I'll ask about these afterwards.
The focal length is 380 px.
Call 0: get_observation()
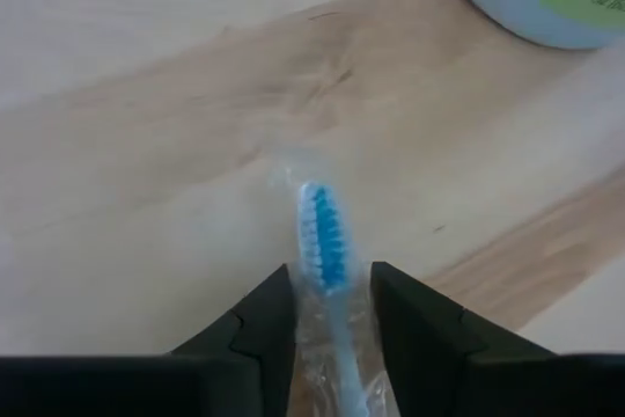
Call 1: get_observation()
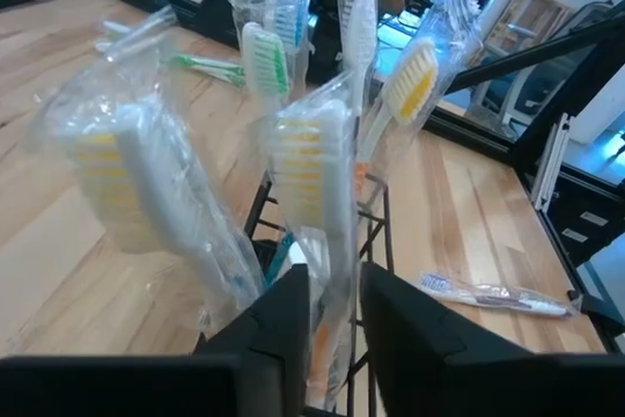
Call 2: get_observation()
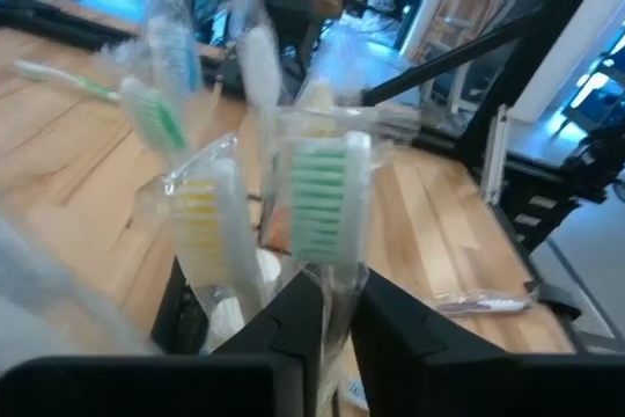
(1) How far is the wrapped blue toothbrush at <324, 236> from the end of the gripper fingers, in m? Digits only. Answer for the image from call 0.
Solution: 0.013
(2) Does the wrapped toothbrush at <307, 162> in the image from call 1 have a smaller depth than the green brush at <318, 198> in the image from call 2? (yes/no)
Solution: No.
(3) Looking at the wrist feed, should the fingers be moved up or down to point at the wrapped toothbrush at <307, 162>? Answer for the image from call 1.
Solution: up
